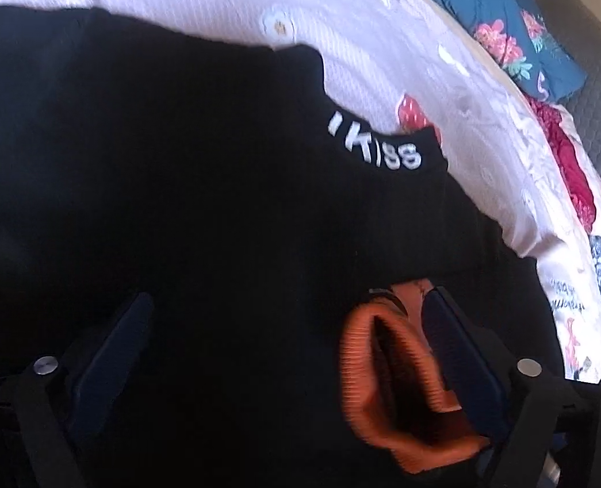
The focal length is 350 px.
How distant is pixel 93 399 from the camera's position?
2.71 inches

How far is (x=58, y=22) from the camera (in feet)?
0.34

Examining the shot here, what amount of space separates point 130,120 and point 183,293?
6.9cm

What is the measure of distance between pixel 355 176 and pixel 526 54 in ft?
3.50

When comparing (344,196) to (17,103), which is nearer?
(17,103)

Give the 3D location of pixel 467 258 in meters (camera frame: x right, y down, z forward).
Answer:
(0.126, 0.014, 0.249)

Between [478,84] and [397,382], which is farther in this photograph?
[478,84]

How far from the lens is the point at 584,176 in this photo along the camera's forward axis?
0.92 m

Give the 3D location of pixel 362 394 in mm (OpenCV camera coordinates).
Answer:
(22, 53, 114)

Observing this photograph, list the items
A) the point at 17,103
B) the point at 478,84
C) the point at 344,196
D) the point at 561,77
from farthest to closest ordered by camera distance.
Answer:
the point at 561,77 → the point at 478,84 → the point at 344,196 → the point at 17,103

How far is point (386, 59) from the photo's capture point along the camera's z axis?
30.6 cm

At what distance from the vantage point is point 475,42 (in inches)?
32.07

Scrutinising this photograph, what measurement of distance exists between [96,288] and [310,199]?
106 mm

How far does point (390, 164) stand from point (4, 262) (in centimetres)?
22.3

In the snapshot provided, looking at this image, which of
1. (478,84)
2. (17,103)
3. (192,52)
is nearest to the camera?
(17,103)

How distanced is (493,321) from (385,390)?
0.527 feet

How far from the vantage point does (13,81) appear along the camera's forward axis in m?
0.09

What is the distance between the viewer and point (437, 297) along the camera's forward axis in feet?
0.35

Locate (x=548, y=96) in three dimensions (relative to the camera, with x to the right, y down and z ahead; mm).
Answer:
(947, -513, 1006)

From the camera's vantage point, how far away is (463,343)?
8.8 cm

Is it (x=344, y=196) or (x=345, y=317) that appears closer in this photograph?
(x=345, y=317)

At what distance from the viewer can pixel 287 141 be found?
17.3 centimetres

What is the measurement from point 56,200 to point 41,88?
46 mm
